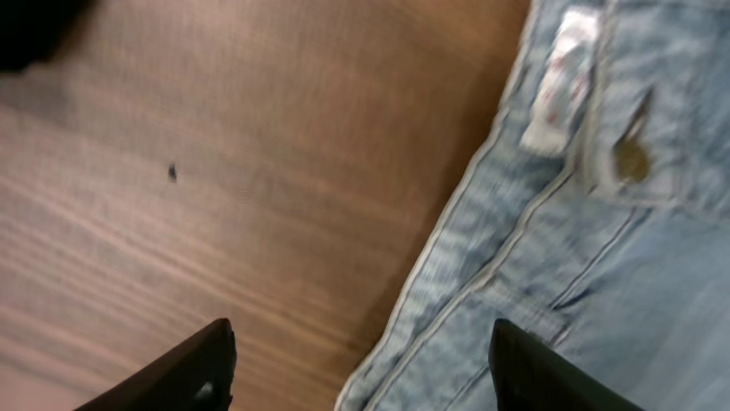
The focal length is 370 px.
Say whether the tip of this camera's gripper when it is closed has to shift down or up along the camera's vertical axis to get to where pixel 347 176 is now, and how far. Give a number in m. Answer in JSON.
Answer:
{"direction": "up", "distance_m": 0.046}

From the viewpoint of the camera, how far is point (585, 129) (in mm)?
149

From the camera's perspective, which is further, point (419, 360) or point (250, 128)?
point (419, 360)

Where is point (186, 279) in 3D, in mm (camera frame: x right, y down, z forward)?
(-82, 33, 169)

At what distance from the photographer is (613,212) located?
161 mm

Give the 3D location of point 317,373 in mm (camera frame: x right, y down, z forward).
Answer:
(-25, 86, 189)

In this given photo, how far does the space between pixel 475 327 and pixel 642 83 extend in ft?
0.412

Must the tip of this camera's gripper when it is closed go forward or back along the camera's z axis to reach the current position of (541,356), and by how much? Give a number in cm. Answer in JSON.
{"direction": "back", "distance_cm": 2.4}

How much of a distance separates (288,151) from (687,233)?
0.180m

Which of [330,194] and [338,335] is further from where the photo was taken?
[338,335]

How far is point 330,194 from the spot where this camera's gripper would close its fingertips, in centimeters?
7.4

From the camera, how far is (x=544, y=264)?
0.169 metres

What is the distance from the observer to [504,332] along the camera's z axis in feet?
0.285

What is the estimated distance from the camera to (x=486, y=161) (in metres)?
0.153

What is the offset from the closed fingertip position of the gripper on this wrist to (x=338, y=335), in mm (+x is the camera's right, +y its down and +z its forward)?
(-12, 29, 86)

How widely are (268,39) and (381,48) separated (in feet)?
0.138

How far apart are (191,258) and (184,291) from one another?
0.018 metres

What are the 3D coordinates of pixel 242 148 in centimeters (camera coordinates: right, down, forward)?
(-5.0, -2.3, 15.0)

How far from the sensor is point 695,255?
16.9cm

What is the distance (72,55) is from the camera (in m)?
0.137

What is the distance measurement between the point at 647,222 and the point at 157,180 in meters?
0.213

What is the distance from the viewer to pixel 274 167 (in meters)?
0.152

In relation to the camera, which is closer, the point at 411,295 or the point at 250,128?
the point at 250,128

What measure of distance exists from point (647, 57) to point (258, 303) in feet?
0.629

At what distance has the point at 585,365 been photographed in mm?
189
